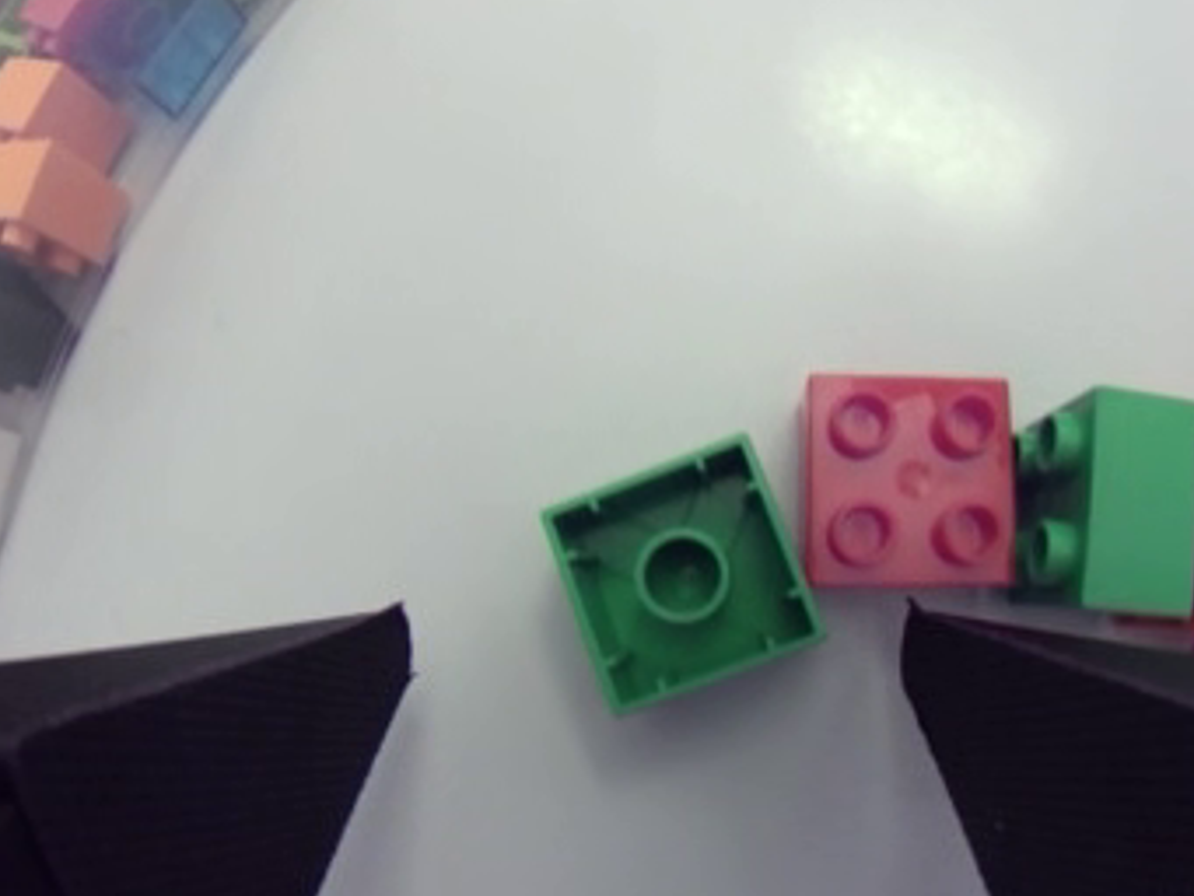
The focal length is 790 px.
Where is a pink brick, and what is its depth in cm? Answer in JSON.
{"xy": [905, 477], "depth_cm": 11.0}
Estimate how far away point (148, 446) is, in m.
0.15
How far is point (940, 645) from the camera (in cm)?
9.5
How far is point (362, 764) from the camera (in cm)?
9.1
